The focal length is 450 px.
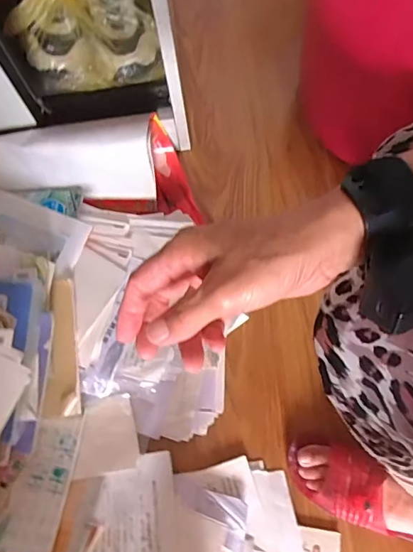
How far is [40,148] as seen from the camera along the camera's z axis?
0.67m

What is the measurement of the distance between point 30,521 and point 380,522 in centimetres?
43.2

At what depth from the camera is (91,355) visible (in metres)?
0.65

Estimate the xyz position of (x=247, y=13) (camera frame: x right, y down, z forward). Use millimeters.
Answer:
(78, -502, 846)

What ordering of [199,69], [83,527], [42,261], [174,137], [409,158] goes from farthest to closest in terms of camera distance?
1. [199,69]
2. [174,137]
3. [42,261]
4. [83,527]
5. [409,158]

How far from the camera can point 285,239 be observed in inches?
9.63

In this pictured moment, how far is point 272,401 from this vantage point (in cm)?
65.1

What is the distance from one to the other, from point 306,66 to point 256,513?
2.007ft

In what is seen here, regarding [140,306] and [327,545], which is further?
[327,545]

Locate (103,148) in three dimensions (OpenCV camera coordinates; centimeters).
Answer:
(-15.5, -19.1, 66.7)

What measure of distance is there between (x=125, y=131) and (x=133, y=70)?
10.3cm

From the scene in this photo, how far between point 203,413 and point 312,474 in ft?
0.53

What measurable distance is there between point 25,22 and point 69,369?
1.727ft

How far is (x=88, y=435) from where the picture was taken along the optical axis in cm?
62.6

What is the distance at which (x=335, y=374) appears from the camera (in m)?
0.33

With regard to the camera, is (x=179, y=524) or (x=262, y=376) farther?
(x=262, y=376)

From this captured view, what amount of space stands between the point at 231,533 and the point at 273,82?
29.28 inches

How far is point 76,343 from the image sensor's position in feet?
2.13

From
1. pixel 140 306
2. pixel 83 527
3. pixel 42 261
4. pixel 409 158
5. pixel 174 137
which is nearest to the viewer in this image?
pixel 409 158

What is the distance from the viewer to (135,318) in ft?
0.99

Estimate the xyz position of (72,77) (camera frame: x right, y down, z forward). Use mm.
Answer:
(-211, -313, 696)

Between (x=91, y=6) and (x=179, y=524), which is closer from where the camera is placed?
(x=179, y=524)

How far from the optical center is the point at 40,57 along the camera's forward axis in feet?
2.23
